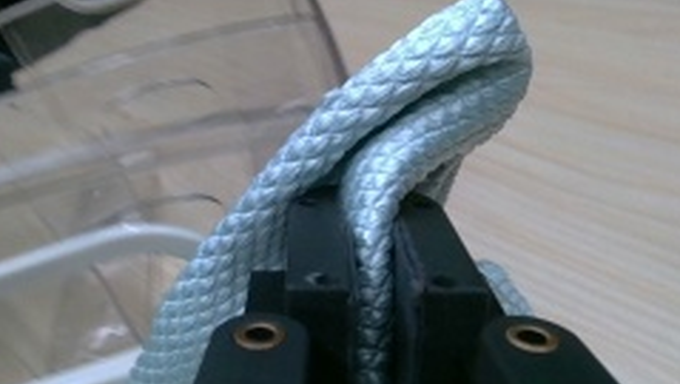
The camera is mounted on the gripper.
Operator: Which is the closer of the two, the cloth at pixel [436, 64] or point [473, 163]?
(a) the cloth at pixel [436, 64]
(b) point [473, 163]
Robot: a
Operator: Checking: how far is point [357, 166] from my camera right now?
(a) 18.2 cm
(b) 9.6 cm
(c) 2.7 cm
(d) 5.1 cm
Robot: b
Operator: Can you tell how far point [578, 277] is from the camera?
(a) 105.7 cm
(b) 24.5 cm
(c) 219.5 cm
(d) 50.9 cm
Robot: b
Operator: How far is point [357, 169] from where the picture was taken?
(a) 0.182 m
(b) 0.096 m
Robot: b
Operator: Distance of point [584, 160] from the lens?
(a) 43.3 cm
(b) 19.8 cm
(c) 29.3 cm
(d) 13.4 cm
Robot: c
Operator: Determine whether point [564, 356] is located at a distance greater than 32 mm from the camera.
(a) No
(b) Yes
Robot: b
